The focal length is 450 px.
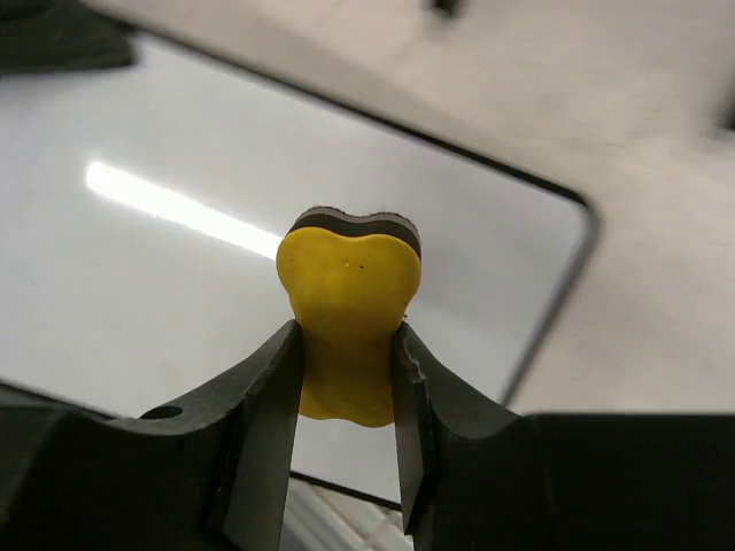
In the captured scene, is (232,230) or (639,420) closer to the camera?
(639,420)

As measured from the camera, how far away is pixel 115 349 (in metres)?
0.253

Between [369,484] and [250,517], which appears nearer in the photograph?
[250,517]

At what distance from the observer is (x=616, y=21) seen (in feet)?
0.696

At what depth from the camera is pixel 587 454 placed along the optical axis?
0.033 m

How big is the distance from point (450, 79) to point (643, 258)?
0.138m

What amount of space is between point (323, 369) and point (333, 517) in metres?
0.230

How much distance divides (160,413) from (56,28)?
203 mm

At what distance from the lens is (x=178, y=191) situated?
22.3cm

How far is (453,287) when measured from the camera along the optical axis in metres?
0.263

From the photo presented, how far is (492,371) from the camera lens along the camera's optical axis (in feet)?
0.851

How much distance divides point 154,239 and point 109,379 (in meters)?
0.093

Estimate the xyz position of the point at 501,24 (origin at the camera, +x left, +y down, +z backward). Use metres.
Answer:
(-0.070, -0.135, -0.234)

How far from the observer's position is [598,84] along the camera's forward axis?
0.718ft

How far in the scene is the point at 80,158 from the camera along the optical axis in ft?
0.713

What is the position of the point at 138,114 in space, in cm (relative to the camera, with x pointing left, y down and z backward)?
(10.8, -7.9, -21.0)

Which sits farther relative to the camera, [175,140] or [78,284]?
[78,284]

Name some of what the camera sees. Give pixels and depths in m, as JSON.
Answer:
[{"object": "board", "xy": [151, 277], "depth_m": 0.239}, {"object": "eraser", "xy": [350, 299], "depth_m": 0.128}]
